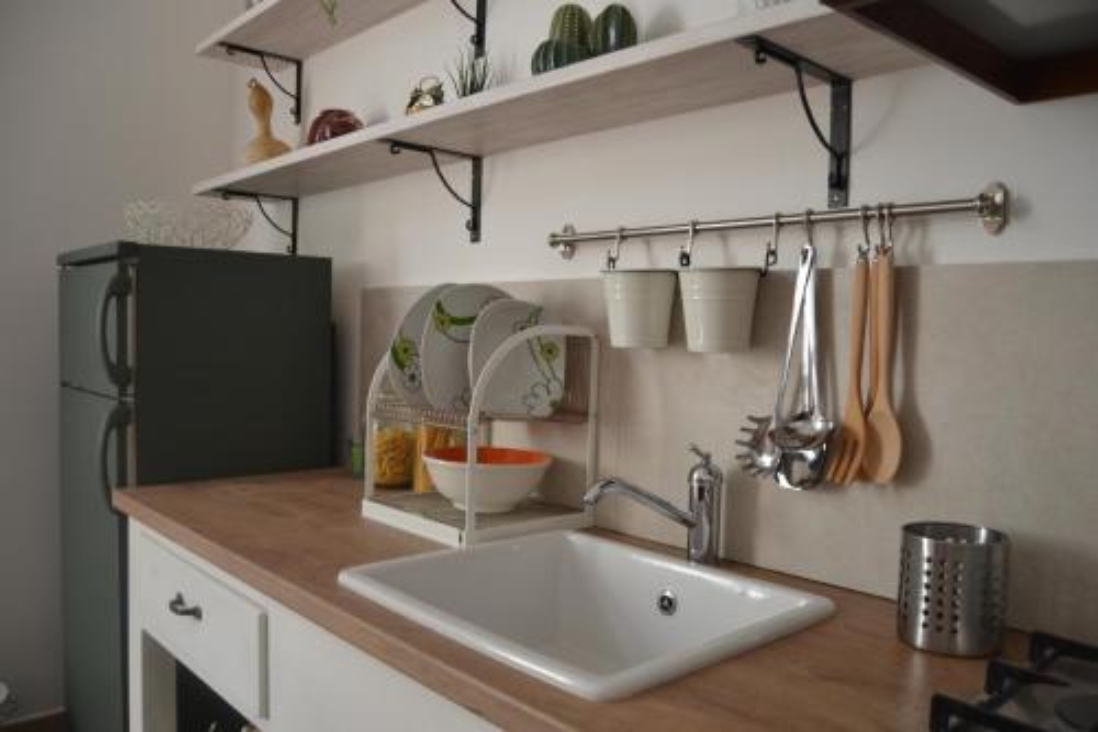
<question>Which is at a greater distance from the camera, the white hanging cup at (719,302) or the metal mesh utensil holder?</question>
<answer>white hanging cup</answer>
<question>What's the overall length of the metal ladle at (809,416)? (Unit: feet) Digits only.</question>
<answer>1.2</answer>
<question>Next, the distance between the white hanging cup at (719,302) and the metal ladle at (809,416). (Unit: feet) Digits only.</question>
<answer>0.6</answer>
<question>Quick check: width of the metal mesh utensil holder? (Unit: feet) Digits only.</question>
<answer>0.4</answer>
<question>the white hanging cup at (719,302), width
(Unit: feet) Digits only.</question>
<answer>0.3</answer>
